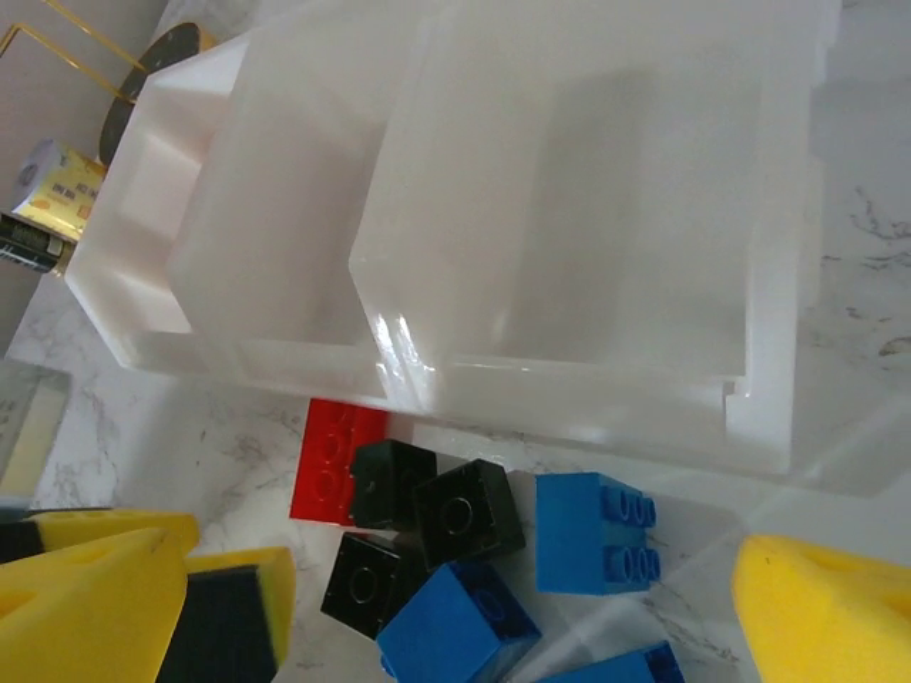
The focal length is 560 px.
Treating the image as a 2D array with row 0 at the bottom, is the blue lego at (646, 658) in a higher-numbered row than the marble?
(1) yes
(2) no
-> 2
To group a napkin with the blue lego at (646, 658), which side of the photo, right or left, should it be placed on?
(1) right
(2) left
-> 1
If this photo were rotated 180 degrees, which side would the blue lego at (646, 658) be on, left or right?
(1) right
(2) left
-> 2
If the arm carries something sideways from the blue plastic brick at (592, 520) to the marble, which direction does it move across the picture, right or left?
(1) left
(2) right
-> 1
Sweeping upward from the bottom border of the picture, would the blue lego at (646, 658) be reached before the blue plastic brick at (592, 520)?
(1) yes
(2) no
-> 1
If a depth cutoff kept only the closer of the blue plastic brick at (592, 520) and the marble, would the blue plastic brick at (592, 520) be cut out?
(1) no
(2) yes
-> 1
